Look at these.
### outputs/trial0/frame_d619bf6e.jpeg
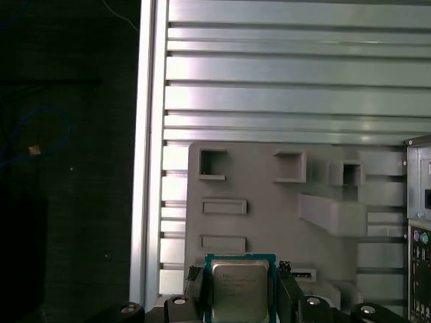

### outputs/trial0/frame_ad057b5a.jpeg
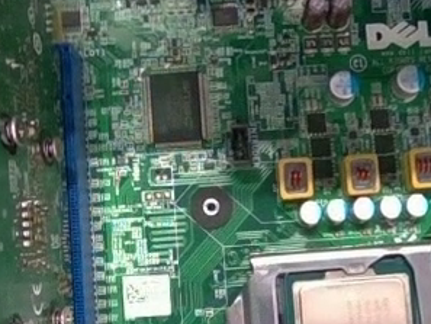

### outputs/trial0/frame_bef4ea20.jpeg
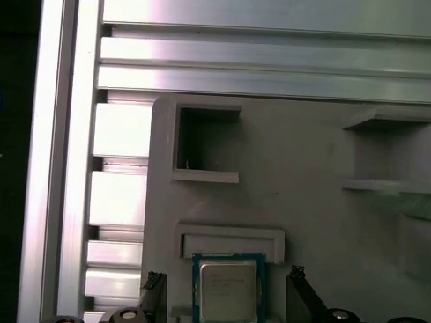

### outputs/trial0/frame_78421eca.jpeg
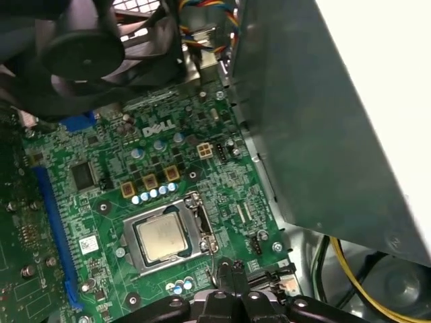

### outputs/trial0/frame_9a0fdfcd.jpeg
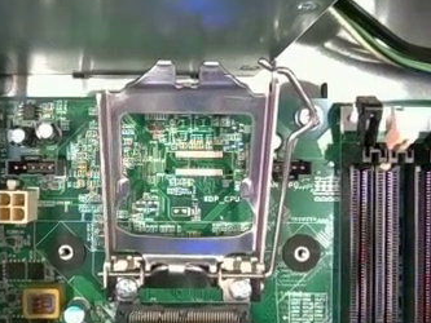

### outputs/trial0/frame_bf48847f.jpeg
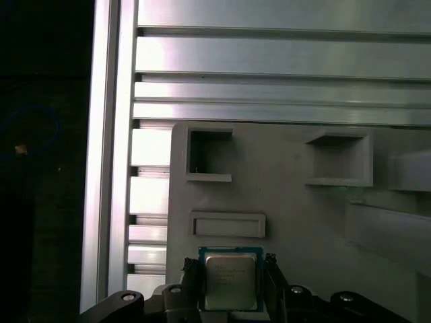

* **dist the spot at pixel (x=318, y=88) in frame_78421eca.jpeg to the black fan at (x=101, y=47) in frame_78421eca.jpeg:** 3.7 in
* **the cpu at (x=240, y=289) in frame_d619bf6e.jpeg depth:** 5.8 in
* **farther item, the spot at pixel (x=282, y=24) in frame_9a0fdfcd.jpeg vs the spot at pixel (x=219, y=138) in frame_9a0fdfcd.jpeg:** the spot at pixel (x=219, y=138) in frame_9a0fdfcd.jpeg
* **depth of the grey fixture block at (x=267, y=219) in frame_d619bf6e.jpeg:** 14.6 in
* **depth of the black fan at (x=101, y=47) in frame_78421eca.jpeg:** 4.7 in
